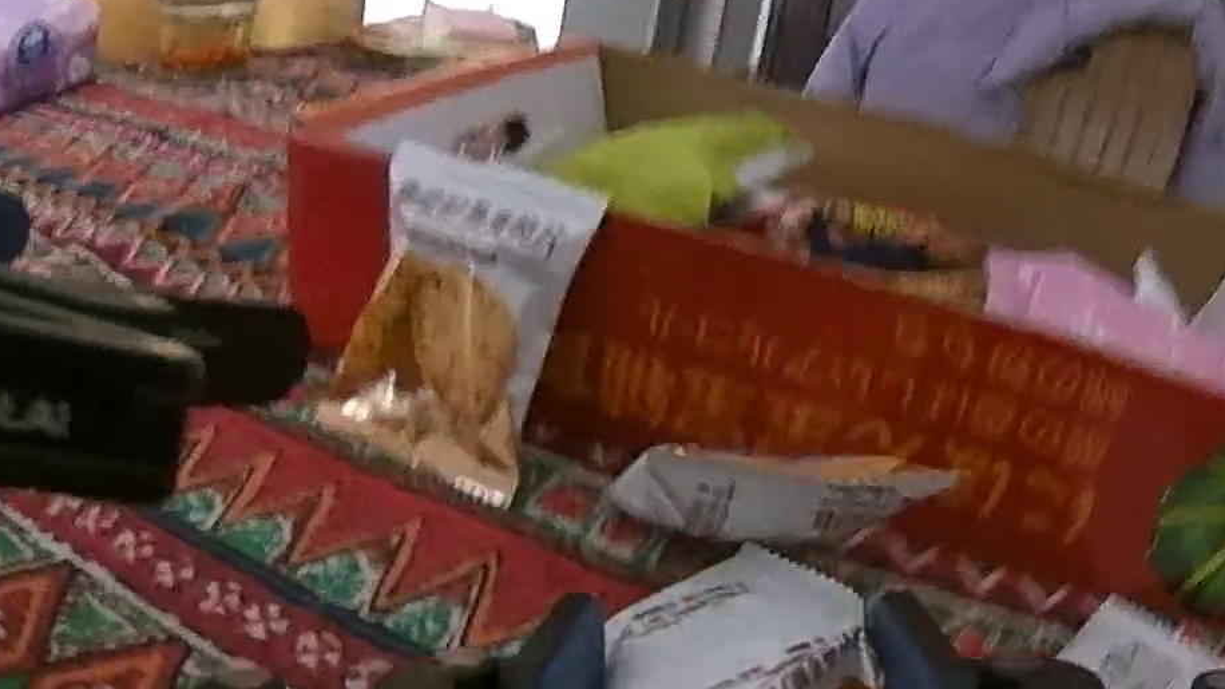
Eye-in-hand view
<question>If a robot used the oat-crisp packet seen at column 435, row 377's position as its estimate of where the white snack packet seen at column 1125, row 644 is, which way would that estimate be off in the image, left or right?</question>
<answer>left</answer>
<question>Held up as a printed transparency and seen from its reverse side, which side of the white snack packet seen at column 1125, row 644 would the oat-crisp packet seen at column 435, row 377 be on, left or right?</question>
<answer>right</answer>
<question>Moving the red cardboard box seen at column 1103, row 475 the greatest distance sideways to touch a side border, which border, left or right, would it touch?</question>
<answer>left</answer>
